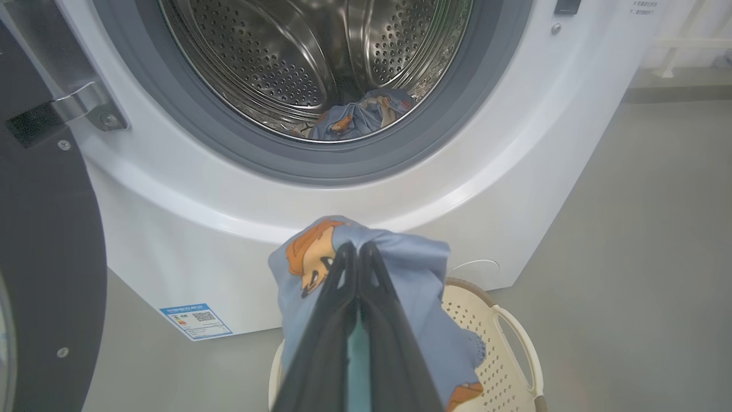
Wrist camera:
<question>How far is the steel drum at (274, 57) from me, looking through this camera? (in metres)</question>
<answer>The steel drum at (274, 57) lies at roughly 0.527 metres from the camera.</answer>
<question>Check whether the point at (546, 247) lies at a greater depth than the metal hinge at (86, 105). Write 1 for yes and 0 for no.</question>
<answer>1</answer>
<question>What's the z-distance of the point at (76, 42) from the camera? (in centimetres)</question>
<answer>The point at (76, 42) lies at roughly 18.5 centimetres from the camera.</answer>
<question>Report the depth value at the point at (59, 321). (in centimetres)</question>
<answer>Measured from the camera, the point at (59, 321) is 18.3 centimetres away.</answer>
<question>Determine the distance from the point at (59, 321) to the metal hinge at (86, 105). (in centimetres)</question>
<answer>From the point at (59, 321) to the metal hinge at (86, 105) it is 16.0 centimetres.</answer>
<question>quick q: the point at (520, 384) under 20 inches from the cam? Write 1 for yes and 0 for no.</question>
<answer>1</answer>
